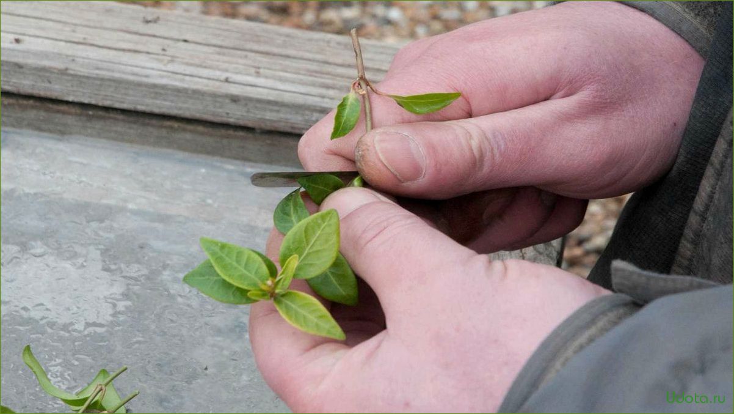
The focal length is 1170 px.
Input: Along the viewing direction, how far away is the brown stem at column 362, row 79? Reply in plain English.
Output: Its depth is about 0.370 metres.
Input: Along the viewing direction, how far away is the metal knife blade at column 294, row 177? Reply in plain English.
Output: Its depth is about 0.340 metres.
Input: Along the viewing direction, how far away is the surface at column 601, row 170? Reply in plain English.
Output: Its depth is about 0.395 metres.
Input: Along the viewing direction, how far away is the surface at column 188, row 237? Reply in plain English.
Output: Its depth is about 0.493 metres.
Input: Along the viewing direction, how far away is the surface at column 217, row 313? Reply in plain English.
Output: Its depth is about 0.454 metres.
